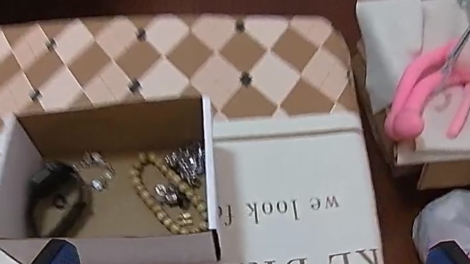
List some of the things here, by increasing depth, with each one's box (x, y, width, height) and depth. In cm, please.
1. silver jewelry: [154, 183, 28, 24]; 35.7 cm
2. black wristwatch: [26, 161, 64, 77]; 35.8 cm
3. silver jewelry: [164, 142, 41, 46]; 37.6 cm
4. silver jewelry: [76, 152, 39, 40]; 38.2 cm

